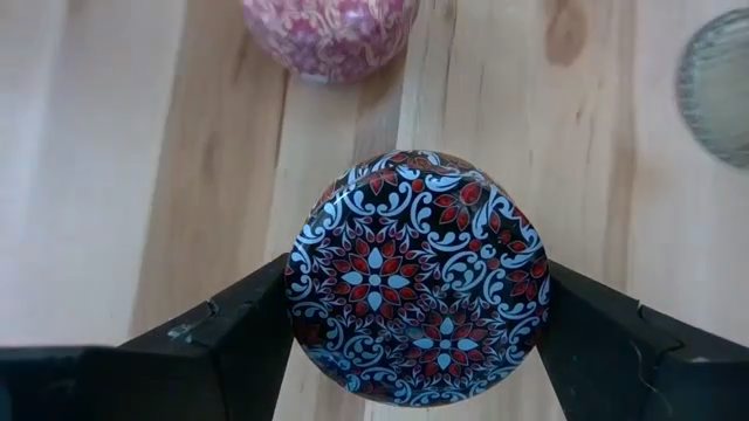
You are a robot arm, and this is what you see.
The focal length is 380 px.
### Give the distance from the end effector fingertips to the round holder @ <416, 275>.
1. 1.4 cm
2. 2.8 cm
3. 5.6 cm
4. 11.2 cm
2. 2.8 cm

